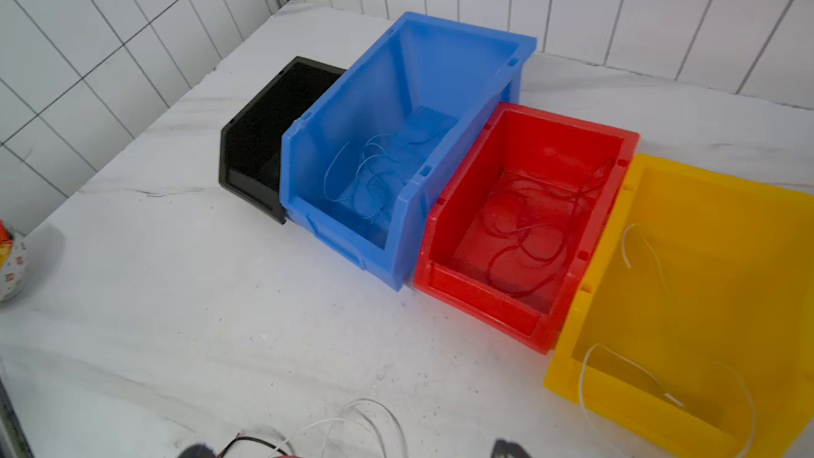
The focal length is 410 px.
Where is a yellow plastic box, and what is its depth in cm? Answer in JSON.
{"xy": [779, 246], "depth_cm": 29.5}
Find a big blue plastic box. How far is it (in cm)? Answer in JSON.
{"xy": [330, 222], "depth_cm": 39.9}
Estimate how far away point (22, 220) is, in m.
0.642
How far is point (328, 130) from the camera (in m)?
0.425
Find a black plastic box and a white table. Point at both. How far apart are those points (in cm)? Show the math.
Black plastic box: at (254, 141), depth ≈ 51.8 cm
White table: at (197, 322), depth ≈ 44.4 cm
Gap in the image plane ≈ 20.5 cm
Depth gap = 51.8 - 44.4 = 7.4 cm
Total distance = sqrt(gap in the image plane^2 + depth gap^2) = sqrt(20.5^2 + 7.4^2) = 21.8 cm
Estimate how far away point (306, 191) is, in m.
0.433
